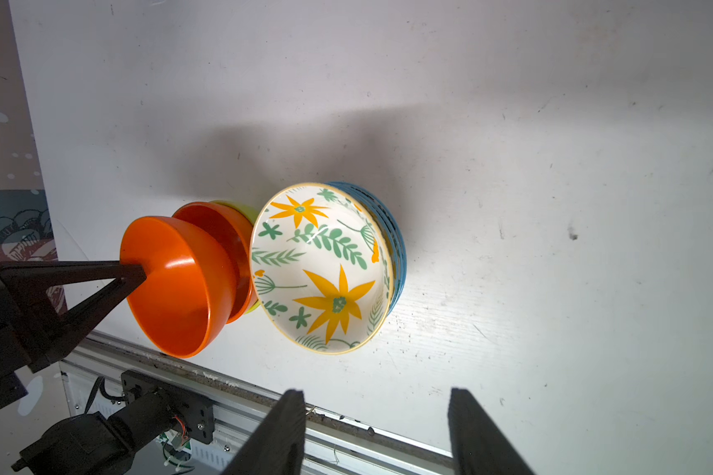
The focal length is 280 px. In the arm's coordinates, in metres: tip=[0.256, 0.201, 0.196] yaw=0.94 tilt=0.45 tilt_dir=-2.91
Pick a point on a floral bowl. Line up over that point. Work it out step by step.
Floral bowl: pixel (321, 266)
Where the gripper would land: (442, 270)
Offset right in the image: about -0.105 m
Offset up in the image: about 0.004 m
Image right, in the arm's axes = (cos(yaw), sin(yaw)) = (cos(0.94), sin(0.94)) = (0.590, 0.808)
Image up, in the arm's axes = (-sin(yaw), cos(yaw)) = (-0.808, 0.590)
Move = offset right * image right + offset up * image up = -0.105 * (0.590, 0.808) + 0.004 * (-0.808, 0.590) = (-0.065, -0.082) m
Target = tip + move = (0.256, 0.201) + (-0.065, -0.082) = (0.191, 0.119) m
Length of the move = sqrt((-0.065)^2 + (-0.082)^2) = 0.105 m
Already lined up (within 0.02 m)? 0.105 >= 0.02, so no
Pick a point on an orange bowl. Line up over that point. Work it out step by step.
Orange bowl: pixel (182, 302)
Where the gripper would land: (442, 270)
Offset right in the image: about -0.231 m
Offset up in the image: about -0.031 m
Image right, in the arm's axes = (cos(yaw), sin(yaw)) = (cos(0.94), sin(0.94)) = (0.590, 0.808)
Image up, in the arm's axes = (-sin(yaw), cos(yaw)) = (-0.808, 0.590)
Move = offset right * image right + offset up * image up = -0.231 * (0.590, 0.808) + (-0.031) * (-0.808, 0.590) = (-0.111, -0.205) m
Target = tip + move = (0.256, 0.201) + (-0.111, -0.205) = (0.145, -0.004) m
Length of the move = sqrt((-0.111)^2 + (-0.205)^2) = 0.233 m
Already lined up (within 0.02 m)? 0.233 >= 0.02, so no
